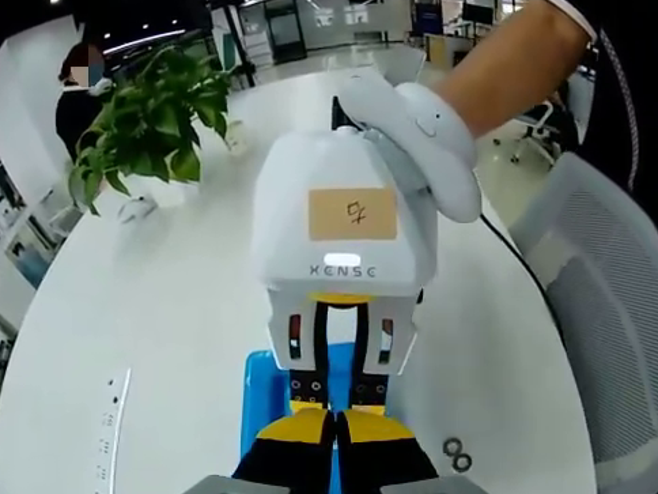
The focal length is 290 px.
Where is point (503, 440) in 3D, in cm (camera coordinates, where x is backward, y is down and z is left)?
(-19.2, 18.0, -17.0)

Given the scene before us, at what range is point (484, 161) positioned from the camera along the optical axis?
6.121 feet

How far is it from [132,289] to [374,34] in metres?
6.659

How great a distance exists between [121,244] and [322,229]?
0.666 metres

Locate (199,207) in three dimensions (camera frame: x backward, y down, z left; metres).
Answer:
(-0.564, -0.089, 0.274)

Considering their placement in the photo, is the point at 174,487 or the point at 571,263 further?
the point at 571,263

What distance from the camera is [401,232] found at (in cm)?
8.0

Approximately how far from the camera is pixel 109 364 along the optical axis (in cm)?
32.1

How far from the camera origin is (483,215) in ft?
1.338

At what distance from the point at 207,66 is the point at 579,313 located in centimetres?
76.1

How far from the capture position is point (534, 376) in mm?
227

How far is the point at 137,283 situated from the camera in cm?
43.5

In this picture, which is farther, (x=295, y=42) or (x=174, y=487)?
(x=295, y=42)

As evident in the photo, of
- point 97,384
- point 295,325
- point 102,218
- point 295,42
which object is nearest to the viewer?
point 295,325

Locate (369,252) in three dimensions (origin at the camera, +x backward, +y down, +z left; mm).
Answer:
(-80, 1, -11)

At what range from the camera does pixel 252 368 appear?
0.802 feet

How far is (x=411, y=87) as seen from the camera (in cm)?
7.8

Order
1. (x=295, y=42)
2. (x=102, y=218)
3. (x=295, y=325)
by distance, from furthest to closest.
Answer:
(x=295, y=42)
(x=102, y=218)
(x=295, y=325)

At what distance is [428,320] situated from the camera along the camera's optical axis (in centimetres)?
30.4

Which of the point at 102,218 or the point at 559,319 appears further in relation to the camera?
the point at 102,218

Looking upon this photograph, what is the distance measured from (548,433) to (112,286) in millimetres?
716

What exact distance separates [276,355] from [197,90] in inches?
20.67

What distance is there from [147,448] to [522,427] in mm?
422
